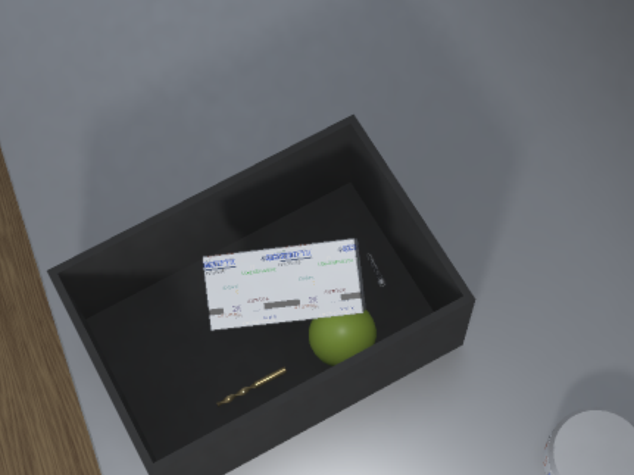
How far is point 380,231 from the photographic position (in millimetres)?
1131

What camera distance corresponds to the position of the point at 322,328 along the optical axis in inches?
40.79

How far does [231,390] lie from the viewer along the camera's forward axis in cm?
107.3

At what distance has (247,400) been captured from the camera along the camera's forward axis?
1068mm

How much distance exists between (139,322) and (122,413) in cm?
16.7

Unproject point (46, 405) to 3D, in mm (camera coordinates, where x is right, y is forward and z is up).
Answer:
(-436, 1888, -270)

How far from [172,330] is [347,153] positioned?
230mm

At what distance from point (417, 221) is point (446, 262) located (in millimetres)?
44

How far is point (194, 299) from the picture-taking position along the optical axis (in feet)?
3.64

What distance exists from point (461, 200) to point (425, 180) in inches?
1.56

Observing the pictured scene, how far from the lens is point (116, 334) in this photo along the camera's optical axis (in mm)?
1096

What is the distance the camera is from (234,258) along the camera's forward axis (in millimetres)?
970

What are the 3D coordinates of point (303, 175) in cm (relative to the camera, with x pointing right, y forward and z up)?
(-1.2, 108.5, 5.6)

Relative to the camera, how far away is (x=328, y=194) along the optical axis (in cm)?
114.8

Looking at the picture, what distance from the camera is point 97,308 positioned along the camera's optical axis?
1.10 m

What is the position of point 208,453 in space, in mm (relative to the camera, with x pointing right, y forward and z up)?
(-88, 960, -176)
